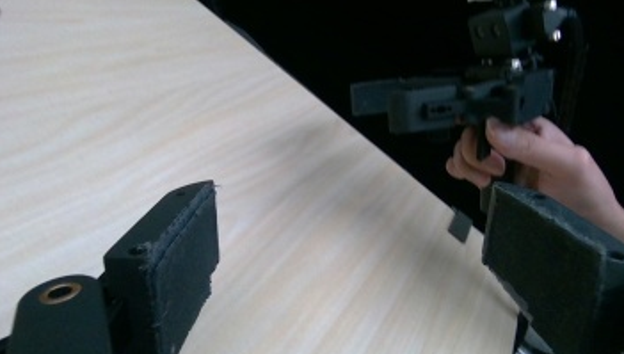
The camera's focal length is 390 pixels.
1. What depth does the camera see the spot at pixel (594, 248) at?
7 cm.
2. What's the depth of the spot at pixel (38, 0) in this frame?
About 36 cm from the camera.
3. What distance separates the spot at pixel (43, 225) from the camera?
The camera is 22 cm from the spot at pixel (43, 225).
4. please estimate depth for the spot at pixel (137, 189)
The spot at pixel (137, 189) sits about 26 cm away.
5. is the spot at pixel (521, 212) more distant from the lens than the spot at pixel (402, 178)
no
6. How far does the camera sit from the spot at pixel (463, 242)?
It's roughly 39 cm from the lens.
